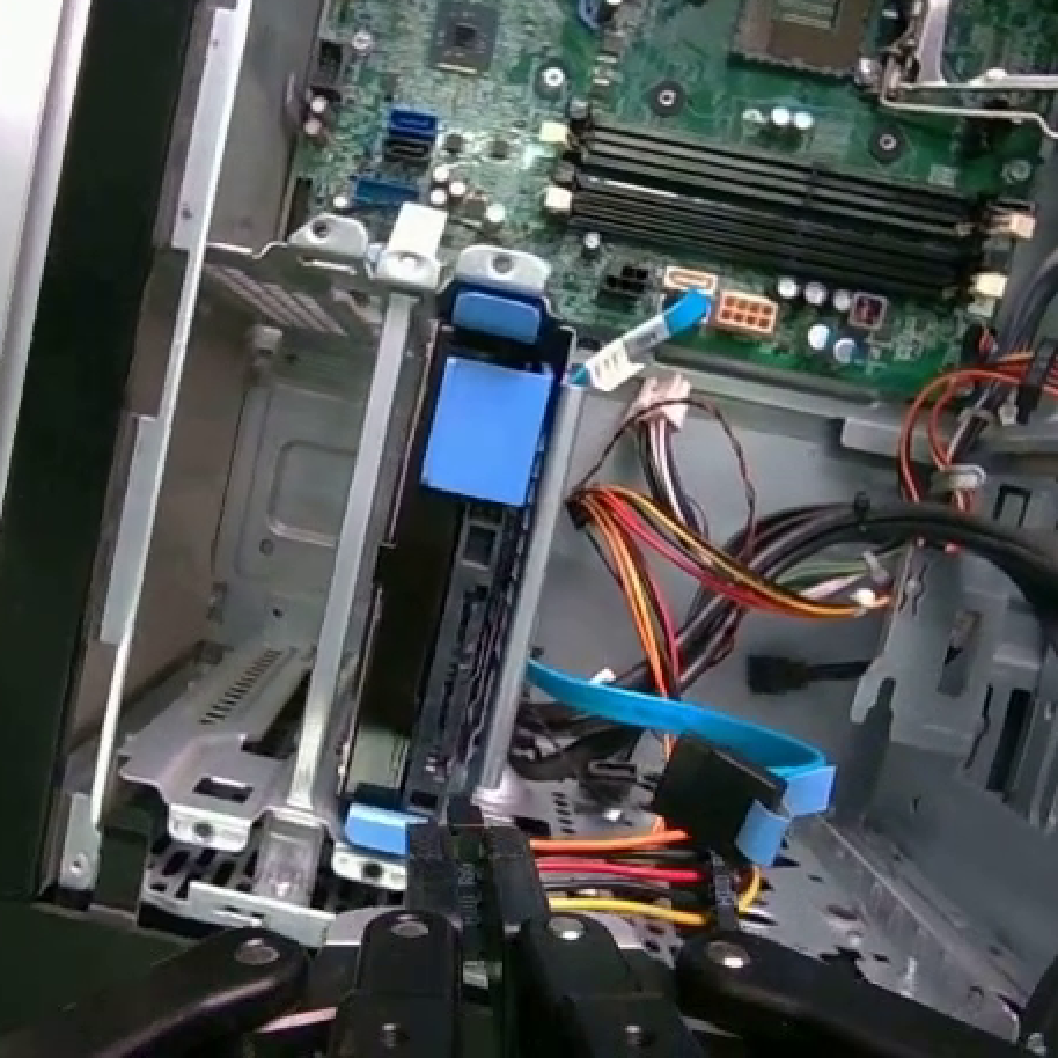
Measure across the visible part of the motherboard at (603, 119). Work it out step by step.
Physical span ≈ 24.2 cm
Opposite edges: (314, 66), (1029, 198)
Span in the image = √((1029 − 314)² + (198 − 66)²) = 727 px
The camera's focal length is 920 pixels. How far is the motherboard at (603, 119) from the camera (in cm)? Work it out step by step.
Distance from the camera = focal length × physical span ÷ span in the image = 920 × 24.2 ÷ 727 = 30.6 cm
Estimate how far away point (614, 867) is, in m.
0.166
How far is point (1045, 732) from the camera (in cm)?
30.8
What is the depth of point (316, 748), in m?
0.190
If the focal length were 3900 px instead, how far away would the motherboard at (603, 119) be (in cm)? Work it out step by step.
Distance from the camera = focal length × physical span ÷ span in the image = 3900 × 24.2 ÷ 727 = 129.8 cm
